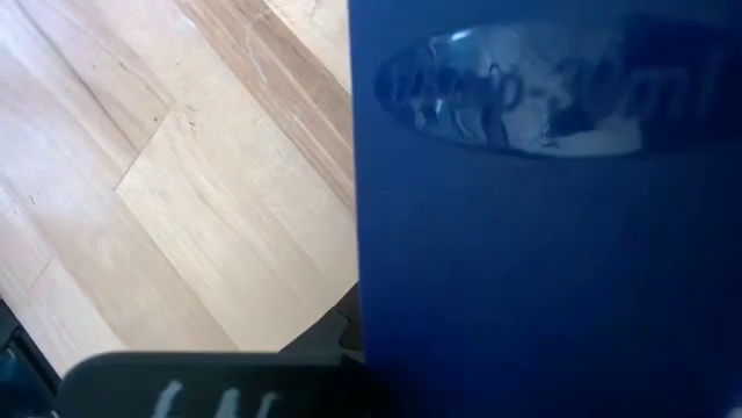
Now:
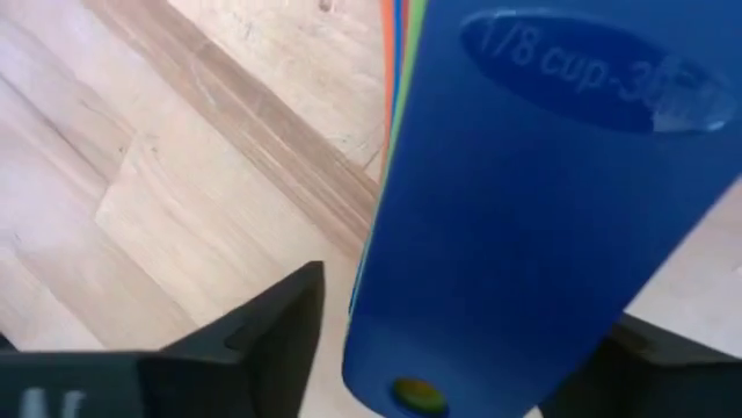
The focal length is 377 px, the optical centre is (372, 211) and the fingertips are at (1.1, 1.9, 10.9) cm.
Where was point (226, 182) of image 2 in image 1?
[268, 169]
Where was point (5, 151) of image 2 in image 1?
[32, 107]
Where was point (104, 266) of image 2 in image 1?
[121, 241]
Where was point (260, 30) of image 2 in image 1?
[329, 7]
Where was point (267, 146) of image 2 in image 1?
[319, 136]
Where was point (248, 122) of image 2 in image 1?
[301, 106]
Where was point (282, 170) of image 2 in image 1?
[334, 164]
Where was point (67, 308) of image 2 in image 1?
[76, 282]
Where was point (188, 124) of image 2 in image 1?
[233, 100]
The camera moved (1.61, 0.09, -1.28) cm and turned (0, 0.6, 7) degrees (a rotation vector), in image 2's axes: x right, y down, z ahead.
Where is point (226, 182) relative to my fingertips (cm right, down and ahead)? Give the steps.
Match in image 1: (268, 169)
Lens distortion: small
With the camera's turn undone = (268, 169) rotated by (0, -0.6, -7) degrees = (259, 182)
Parallax in x = 259 - 226 = 33 px
Pixels from centre = 259 - 372 = -113 px
Depth = (focal length · move right - pixels from centre · move ahead) / parallax = (377 · 1.61 - (-113) · (-1.28)) / 33 = (606.97 - 144.64) / 33 = 462.33 / 33 = 14.0 cm
Right of the camera = (x - centre x) · depth / focal length = (226 - 372) · 14.0 / 377 = -5.4 cm
Down from the camera = (y - centre y) · depth / focal length = (182 - 211) · 14.0 / 377 = -1.1 cm
From the fingertips = (right, down, depth) - fingertips = (-5.4, -1.1, 14.0) - (1.1, 1.9, 10.9) = (-6.5, -3.0, 3.1) cm
Between the fingers? no
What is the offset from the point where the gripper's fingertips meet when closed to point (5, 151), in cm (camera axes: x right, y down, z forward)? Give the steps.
Match in image 1: (32, 107)
Lens distortion: small
With the camera's turn undone = (32, 107) rotated by (0, -0.6, -7) degrees = (14, 149)
Parallax in x = 14 - 5 = 9 px, too small to triangulate
Estimated depth ≈ 16.7 cm
Right of the camera ≈ -16.5 cm
Down from the camera ≈ -2.7 cm
From the fingertips = (right, down, depth) - fingertips = (-16.5, -2.7, 16.7) - (1.1, 1.9, 10.9) = (-17.6, -4.6, 5.8) cm
Between the fingers? no
